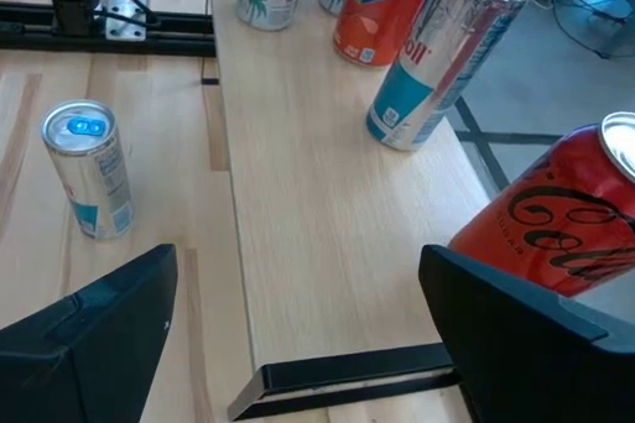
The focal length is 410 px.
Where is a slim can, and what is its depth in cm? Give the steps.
Location: (437, 58)
Edges: (411, 25), (476, 71)
Apparent size = sqrt((476 - 411)^2 + (71 - 25)^2) = 80 px
Actual size ≈ 5.1 cm
Depth = focal length * actual size / apparent size = 410 * 5.1 / 80 = 26.1 cm
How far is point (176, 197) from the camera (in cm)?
43.1
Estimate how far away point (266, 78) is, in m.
0.344
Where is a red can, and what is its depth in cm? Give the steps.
Location: (571, 230)
Edges: (545, 155), (604, 281)
Apparent size = sqrt((604 - 545)^2 + (281 - 155)^2) = 139 px
Actual size ≈ 6.6 cm
Depth = focal length * actual size / apparent size = 410 * 6.6 / 139 = 19.5 cm
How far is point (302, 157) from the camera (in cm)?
30.0
